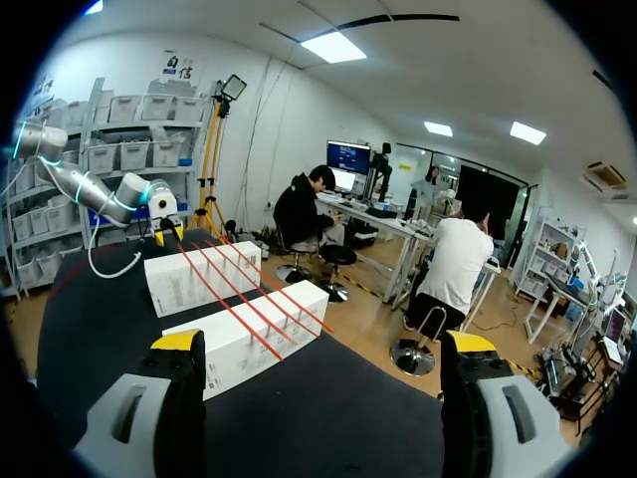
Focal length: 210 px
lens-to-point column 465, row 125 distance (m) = 2.80
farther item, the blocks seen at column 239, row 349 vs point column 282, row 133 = point column 282, row 133
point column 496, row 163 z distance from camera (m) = 3.86
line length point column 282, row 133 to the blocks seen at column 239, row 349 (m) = 3.07
